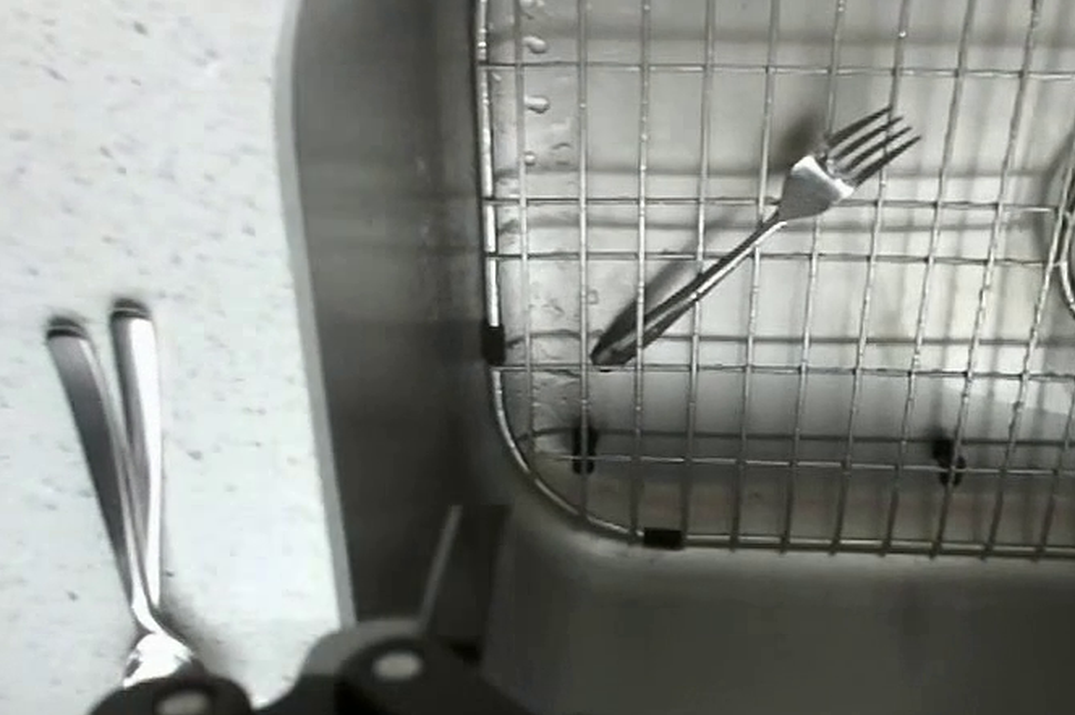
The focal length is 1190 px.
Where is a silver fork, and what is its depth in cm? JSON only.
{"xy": [876, 136], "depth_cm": 50.9}
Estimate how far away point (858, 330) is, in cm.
58.7
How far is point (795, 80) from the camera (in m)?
0.522
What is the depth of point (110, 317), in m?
0.334
